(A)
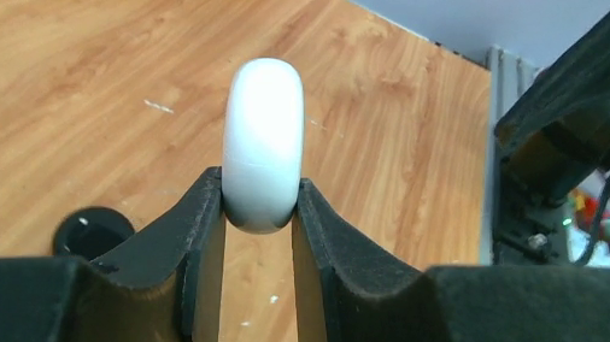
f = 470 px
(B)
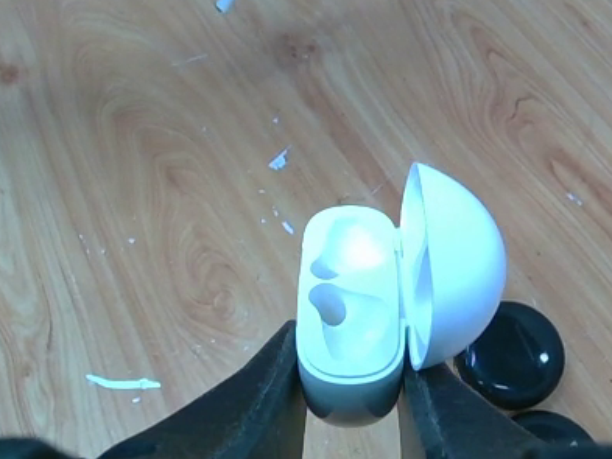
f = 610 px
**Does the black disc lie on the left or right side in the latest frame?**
right

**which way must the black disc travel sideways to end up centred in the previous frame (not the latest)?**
right

